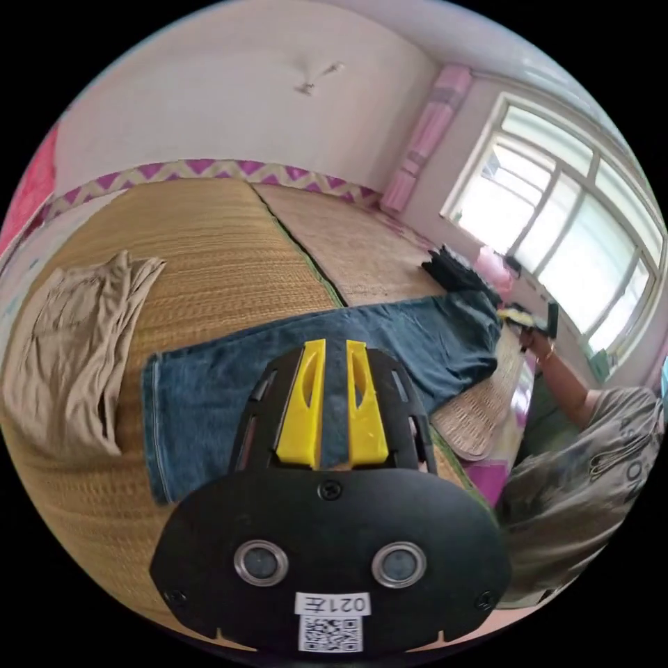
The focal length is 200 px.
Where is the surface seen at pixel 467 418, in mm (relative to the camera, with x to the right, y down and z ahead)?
(396, 232, 481)

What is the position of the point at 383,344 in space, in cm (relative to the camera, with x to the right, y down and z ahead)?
(13.1, 0.9, 53.3)

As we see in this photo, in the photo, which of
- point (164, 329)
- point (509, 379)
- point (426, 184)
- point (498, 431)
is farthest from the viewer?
point (426, 184)

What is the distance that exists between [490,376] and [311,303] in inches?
31.34

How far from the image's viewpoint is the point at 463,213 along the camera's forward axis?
7.056 ft

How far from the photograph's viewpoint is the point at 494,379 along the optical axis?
67.7cm

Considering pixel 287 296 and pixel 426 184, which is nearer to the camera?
pixel 287 296

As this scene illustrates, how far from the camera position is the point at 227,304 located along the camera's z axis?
44.4cm

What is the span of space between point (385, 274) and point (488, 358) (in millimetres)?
610

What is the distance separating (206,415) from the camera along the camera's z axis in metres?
0.277

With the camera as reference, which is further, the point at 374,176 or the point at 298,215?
the point at 374,176

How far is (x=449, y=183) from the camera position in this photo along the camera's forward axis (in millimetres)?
1973

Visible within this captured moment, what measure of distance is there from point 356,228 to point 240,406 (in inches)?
59.58

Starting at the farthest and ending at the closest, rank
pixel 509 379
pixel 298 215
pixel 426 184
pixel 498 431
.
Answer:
pixel 426 184, pixel 298 215, pixel 509 379, pixel 498 431

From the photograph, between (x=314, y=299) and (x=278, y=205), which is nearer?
(x=314, y=299)

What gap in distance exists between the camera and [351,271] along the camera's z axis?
804 millimetres

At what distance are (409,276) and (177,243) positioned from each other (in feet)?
3.775

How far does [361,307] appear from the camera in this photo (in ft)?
1.977

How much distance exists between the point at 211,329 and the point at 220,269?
25.6 cm

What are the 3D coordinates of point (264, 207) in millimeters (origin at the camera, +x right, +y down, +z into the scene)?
(-477, -891, 1081)

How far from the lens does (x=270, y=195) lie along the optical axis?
55.18 inches

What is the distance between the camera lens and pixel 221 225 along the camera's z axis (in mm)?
733

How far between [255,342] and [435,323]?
2.173 feet
